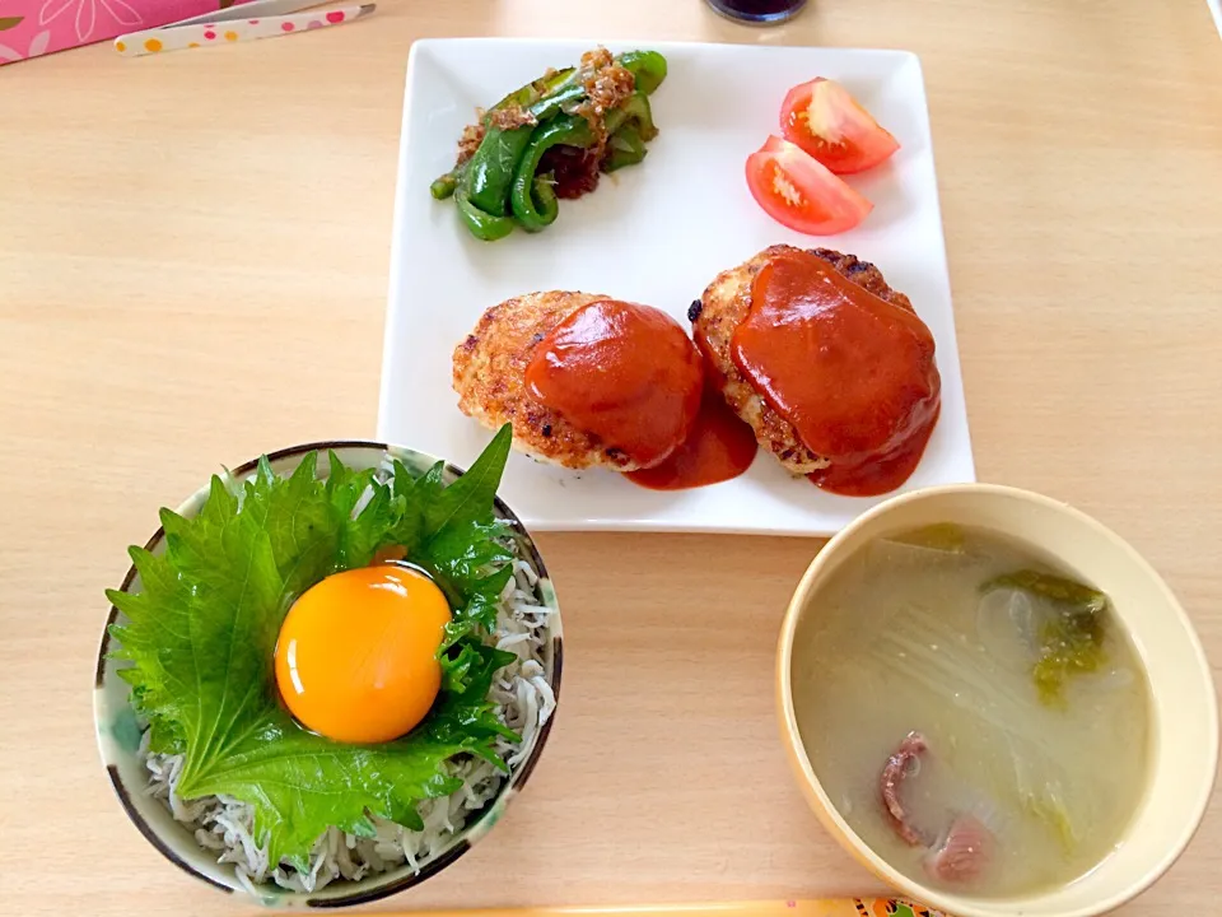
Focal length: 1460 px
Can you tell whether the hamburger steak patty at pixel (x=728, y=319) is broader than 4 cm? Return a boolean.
true
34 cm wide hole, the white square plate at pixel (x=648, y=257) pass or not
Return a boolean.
true
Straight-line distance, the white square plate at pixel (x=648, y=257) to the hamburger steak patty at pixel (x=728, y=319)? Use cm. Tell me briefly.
About 5.4 cm.
